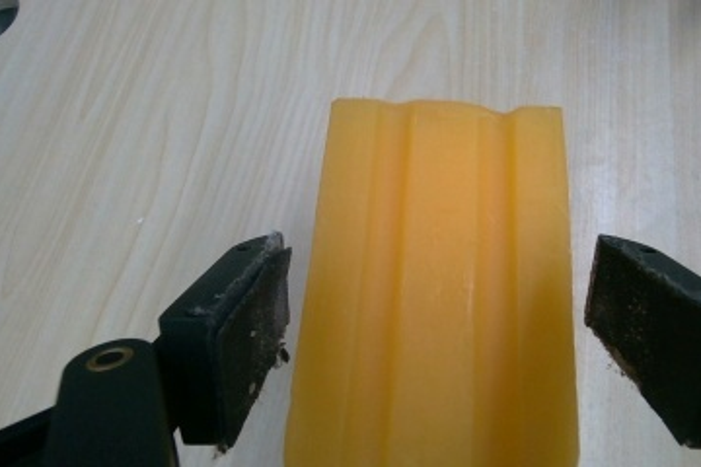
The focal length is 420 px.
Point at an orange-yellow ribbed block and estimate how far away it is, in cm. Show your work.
Pixel: (433, 384)
Edge pixels: (308, 283), (569, 283)
Apparent span = 569 - 308 = 261 px
Physical span ≈ 6.7 cm
Distance = focal length * physical span / apparent span = 420 * 6.7 / 261 = 10.8 cm
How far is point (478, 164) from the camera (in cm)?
12.0
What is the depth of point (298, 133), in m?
0.228
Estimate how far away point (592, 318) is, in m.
0.096
